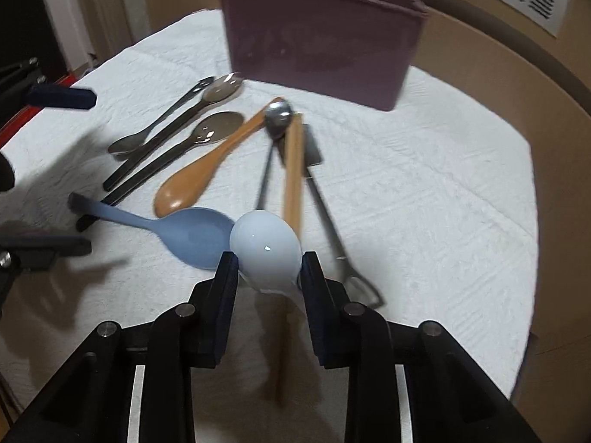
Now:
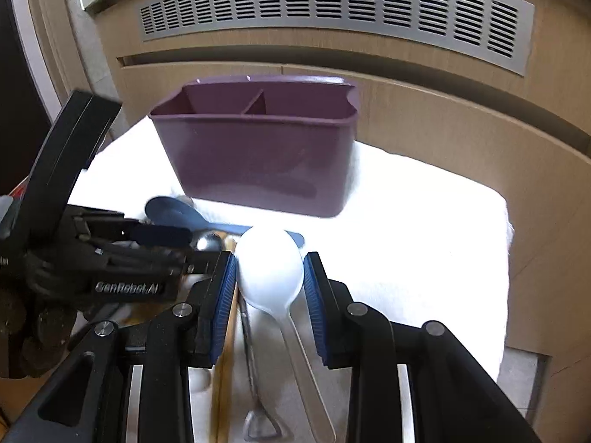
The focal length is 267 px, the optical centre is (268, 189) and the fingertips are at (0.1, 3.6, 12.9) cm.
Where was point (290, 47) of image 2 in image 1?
out of view
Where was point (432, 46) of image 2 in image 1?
out of view
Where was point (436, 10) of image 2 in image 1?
out of view
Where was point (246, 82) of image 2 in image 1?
out of view
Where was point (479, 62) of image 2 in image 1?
[520, 15]
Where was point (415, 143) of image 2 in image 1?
[454, 70]
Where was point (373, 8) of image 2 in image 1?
out of view
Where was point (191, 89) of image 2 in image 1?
out of view
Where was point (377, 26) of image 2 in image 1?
out of view
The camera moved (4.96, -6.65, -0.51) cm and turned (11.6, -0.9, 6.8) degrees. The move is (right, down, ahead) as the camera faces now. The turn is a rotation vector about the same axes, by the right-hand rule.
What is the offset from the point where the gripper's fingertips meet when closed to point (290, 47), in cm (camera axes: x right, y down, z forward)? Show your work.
Same point in image 1: out of view, so can't triangulate
Depth by eye ≈ 29.3 cm
Right of the camera ≈ 2.7 cm
Down from the camera ≈ -17.5 cm
From the fingertips = (right, down, depth) - fingertips = (2.7, -17.5, 29.3) - (0.1, 3.6, 12.9) = (2.6, -21.1, 16.4) cm
Would closing now pinch that exact spot? no
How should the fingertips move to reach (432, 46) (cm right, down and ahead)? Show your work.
Same point in image 1: out of view, so can't triangulate
Depth by eye ≈ 19.8 cm
Right of the camera ≈ 16.2 cm
Down from the camera ≈ -14.1 cm
From the fingertips = (right, down, depth) - fingertips = (16.2, -14.1, 19.8) - (0.1, 3.6, 12.9) = (16.1, -17.7, 6.9) cm
Would closing now pinch that exact spot? no
